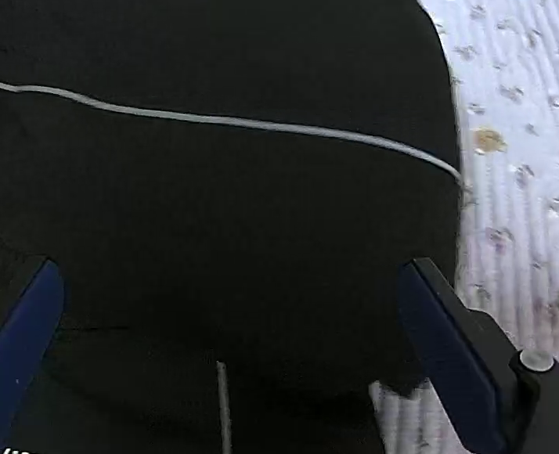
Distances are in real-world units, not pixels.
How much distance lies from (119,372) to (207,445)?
0.210 feet

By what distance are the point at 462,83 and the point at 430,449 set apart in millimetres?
235

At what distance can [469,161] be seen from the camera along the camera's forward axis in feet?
0.935

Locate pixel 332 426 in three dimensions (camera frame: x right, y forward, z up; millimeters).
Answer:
(27, 221, -98)

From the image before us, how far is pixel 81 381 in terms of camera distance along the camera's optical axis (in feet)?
0.817

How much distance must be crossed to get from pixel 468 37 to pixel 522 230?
159mm

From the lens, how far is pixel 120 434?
232mm

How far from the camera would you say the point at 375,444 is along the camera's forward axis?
8.53 inches

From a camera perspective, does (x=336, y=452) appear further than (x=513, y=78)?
No

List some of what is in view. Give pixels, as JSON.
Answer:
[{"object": "black jacket", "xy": [173, 113]}]

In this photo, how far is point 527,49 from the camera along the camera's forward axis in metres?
0.291

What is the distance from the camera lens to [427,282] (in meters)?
0.109

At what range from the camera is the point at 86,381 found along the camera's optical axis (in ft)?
0.817

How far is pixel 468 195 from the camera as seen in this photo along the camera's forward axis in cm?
27.6

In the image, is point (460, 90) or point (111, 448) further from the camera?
point (460, 90)

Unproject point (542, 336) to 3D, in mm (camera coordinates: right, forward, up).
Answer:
(139, 227, -64)

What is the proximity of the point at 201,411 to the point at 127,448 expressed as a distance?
46 millimetres
